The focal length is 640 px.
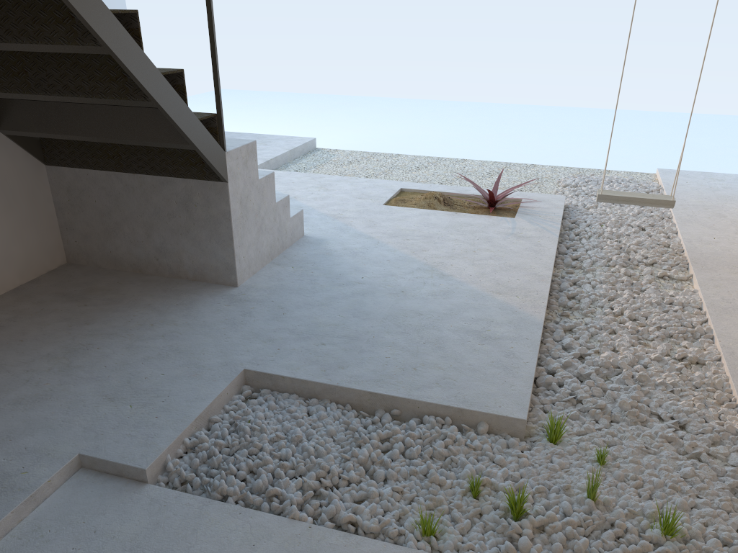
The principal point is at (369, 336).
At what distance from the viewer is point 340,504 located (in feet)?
6.88

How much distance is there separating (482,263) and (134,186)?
6.68 ft

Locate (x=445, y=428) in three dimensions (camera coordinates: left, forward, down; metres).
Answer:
(-0.30, 2.50, 0.36)

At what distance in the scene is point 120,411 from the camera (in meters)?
2.44

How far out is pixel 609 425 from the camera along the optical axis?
254 cm

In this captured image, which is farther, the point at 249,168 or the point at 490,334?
the point at 249,168

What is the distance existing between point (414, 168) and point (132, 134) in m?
3.96

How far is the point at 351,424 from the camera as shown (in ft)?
8.25

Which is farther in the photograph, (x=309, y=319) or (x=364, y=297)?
(x=364, y=297)

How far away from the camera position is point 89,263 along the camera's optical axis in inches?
148

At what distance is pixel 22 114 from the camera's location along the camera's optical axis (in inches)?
123

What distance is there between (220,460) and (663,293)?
2.76m

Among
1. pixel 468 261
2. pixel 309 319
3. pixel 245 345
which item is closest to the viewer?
pixel 245 345

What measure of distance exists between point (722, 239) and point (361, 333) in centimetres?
299

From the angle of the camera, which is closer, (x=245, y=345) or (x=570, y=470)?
(x=570, y=470)

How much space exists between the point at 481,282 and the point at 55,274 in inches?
95.9

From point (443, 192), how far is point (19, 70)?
11.0 ft

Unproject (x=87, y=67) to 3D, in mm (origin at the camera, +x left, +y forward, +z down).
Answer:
(1159, 2621, -1110)

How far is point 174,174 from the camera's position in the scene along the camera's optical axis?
3309 mm

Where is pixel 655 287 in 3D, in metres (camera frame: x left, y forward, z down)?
(-1.70, 3.78, -0.29)

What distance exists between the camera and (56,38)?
2.34 metres

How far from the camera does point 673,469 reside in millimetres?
2291

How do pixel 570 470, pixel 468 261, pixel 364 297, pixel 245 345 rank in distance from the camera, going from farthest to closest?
pixel 468 261 → pixel 364 297 → pixel 245 345 → pixel 570 470
